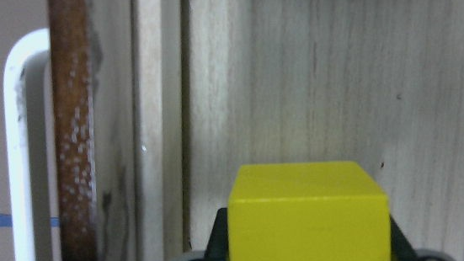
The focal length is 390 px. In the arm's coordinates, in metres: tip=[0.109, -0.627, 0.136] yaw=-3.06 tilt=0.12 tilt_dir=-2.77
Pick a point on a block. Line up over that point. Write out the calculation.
Block: pixel (309, 222)
Going straight down, the gripper lands at: (302, 229)
Offset right in the picture: about -0.004 m
Offset up in the picture: about 0.018 m
Picture right, in the arm's axes = (cos(yaw), sin(yaw)) = (cos(-3.06), sin(-3.06)) = (-0.997, -0.082)
Picture up, in the arm's axes = (-sin(yaw), cos(yaw)) = (0.082, -0.997)
Move = offset right * picture right + offset up * picture up = -0.004 * (-0.997, -0.082) + 0.018 * (0.082, -0.997) = (0.005, -0.018) m
Target = tip + move = (0.109, -0.627) + (0.005, -0.018) = (0.114, -0.645) m
Length of the move = sqrt(0.005^2 + (-0.018)^2) = 0.019 m
Already lined up (within 0.02 m)? 0.019 < 0.02, so yes
